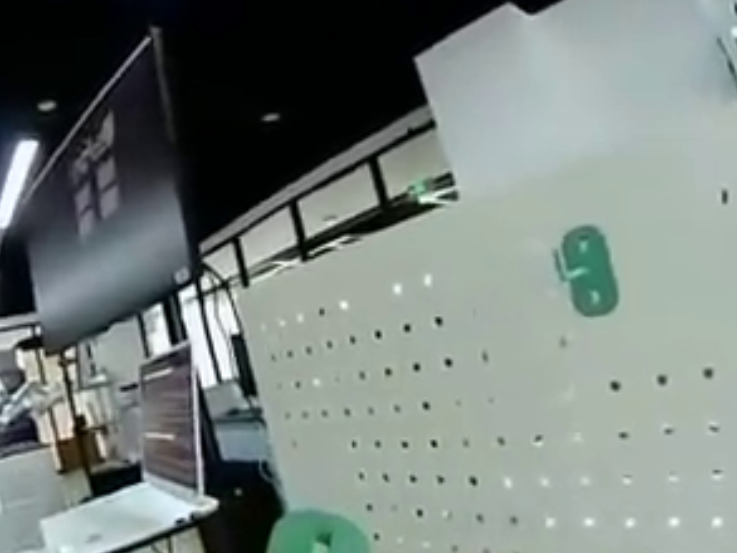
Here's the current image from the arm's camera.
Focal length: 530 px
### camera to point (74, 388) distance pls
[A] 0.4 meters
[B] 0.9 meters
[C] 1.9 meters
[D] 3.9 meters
[D] 3.9 meters

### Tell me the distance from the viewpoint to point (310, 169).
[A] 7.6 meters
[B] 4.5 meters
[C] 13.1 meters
[B] 4.5 meters

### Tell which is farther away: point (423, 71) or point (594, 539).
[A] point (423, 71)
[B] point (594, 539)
[A] point (423, 71)

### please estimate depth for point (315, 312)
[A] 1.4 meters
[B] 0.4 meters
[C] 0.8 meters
[B] 0.4 meters

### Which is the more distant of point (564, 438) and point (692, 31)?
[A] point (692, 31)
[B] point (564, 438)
[A] point (692, 31)

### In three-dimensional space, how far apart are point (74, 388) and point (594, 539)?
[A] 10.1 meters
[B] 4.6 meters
[B] 4.6 meters

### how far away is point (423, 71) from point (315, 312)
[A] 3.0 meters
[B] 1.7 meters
[A] 3.0 meters

